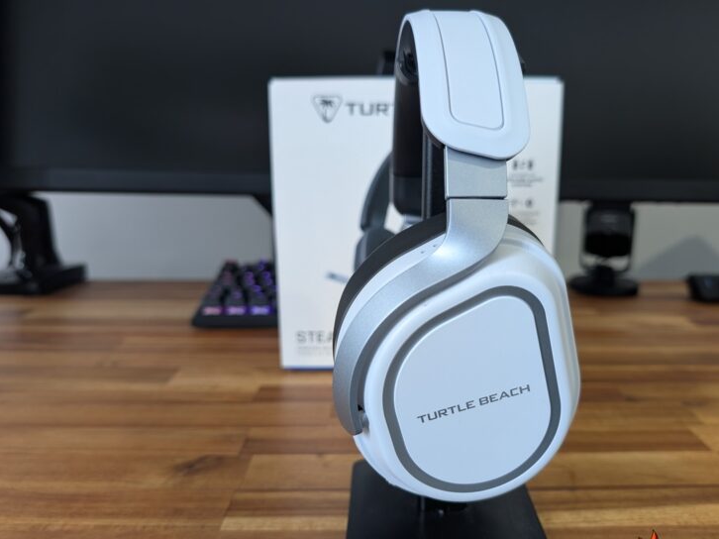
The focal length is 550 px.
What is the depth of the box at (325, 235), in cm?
50.9
